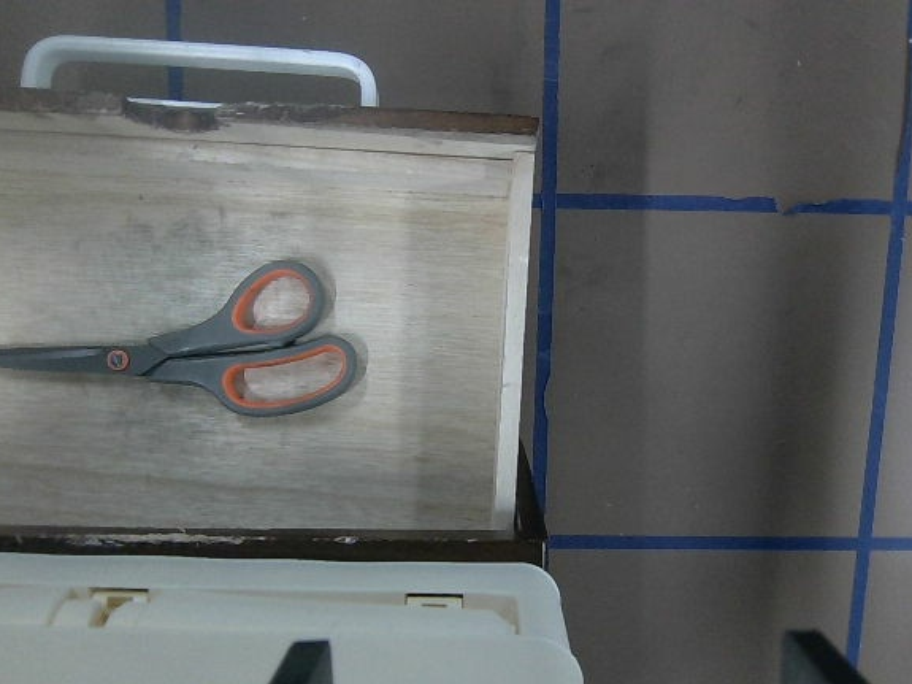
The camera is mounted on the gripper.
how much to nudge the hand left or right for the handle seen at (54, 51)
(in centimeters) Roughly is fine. Left 22 centimeters
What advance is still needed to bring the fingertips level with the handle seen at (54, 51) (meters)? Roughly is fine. ~0.20 meters
